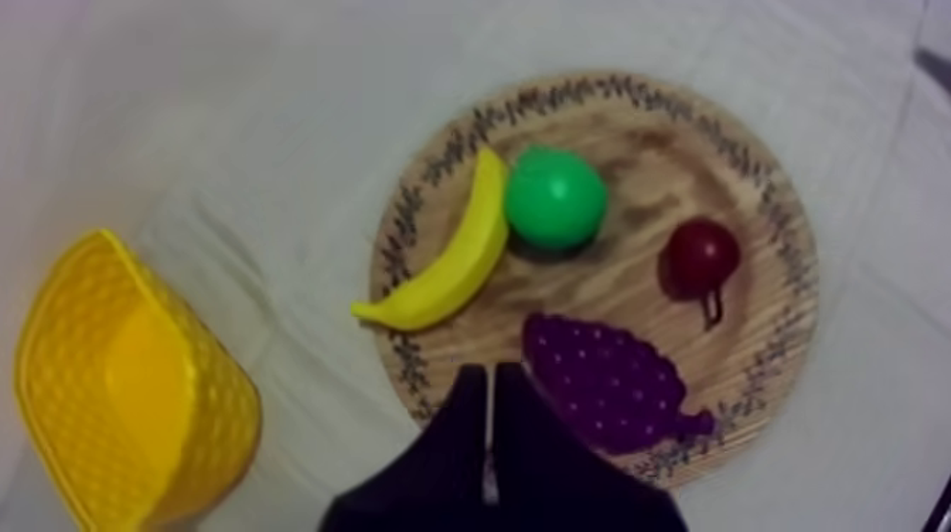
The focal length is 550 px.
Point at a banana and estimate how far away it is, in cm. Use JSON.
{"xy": [433, 295], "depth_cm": 36.6}
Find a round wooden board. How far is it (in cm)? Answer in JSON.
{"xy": [685, 167], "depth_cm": 38.6}
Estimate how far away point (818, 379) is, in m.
0.324
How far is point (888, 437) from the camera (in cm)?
29.8
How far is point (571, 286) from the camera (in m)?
0.385
